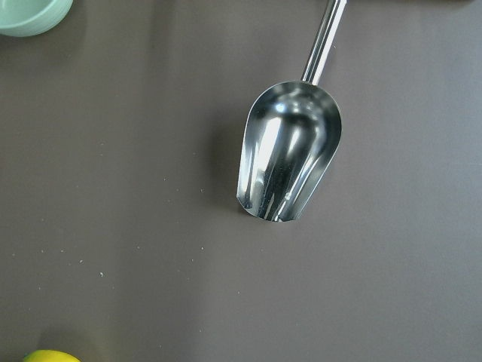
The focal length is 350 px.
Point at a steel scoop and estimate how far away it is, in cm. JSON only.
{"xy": [290, 161], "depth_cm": 37.0}
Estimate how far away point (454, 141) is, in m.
0.386
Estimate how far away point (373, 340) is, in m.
0.365
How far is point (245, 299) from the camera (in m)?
0.373
